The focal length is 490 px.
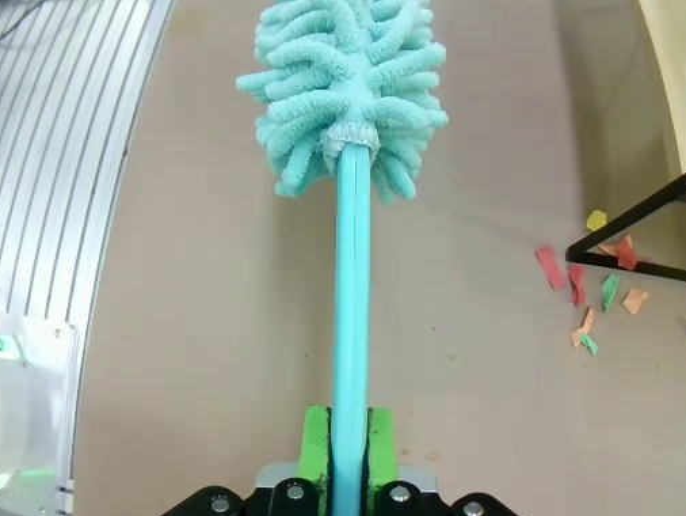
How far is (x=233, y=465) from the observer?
0.341 metres

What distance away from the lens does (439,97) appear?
1.417 feet

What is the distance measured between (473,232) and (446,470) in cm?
19.3

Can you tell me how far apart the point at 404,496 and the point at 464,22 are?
0.480 m

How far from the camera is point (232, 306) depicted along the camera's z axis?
0.372m

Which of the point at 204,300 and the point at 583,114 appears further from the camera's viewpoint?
the point at 583,114

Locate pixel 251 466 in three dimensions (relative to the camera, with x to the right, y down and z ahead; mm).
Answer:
(-68, 157, 341)

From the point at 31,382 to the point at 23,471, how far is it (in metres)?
0.109

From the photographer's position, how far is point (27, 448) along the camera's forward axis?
1.354ft

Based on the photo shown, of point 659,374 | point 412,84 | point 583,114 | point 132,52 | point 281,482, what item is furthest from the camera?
point 132,52

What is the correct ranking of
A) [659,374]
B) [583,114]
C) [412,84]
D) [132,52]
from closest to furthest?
[412,84]
[659,374]
[583,114]
[132,52]

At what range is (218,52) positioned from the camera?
433 mm

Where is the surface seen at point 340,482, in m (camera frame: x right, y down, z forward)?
(0.000, 0.059, 0.120)

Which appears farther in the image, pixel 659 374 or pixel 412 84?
pixel 659 374

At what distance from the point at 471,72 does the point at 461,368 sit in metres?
0.277

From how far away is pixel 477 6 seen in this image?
0.467 metres

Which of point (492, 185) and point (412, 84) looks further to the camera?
point (492, 185)

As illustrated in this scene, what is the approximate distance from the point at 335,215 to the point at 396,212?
1.98 inches

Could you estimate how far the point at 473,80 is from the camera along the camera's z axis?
44.0 centimetres

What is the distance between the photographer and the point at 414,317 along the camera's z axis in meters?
0.378

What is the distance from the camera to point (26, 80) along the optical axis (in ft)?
1.883

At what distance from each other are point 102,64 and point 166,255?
387 mm

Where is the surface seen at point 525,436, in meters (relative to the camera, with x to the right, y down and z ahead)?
(0.150, 0.141, 0.359)
